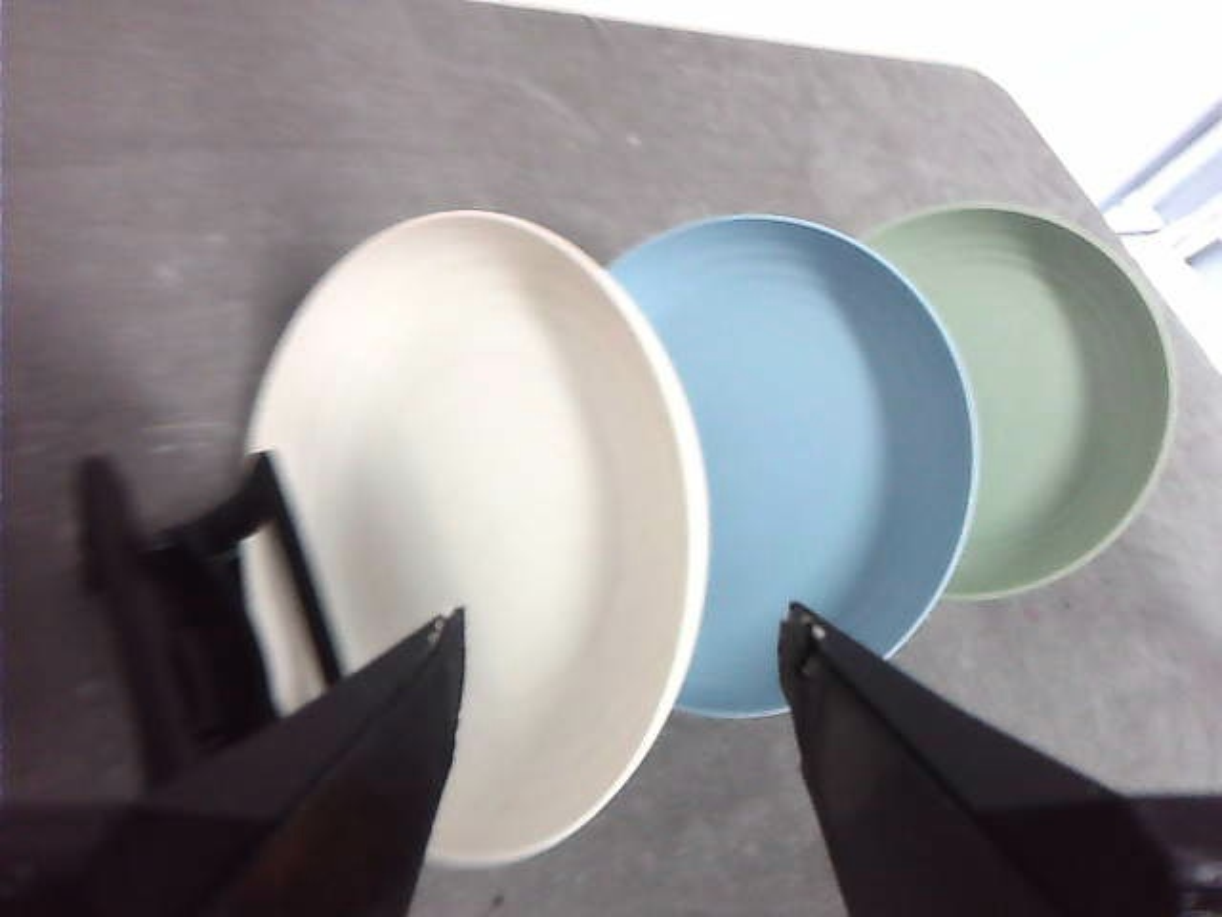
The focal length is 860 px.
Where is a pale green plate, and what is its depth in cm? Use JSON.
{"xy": [1054, 329], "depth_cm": 43.4}
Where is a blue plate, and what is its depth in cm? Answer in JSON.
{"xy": [816, 363], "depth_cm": 35.9}
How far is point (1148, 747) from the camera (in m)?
0.53
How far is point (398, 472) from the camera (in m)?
0.33
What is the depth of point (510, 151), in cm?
55.9
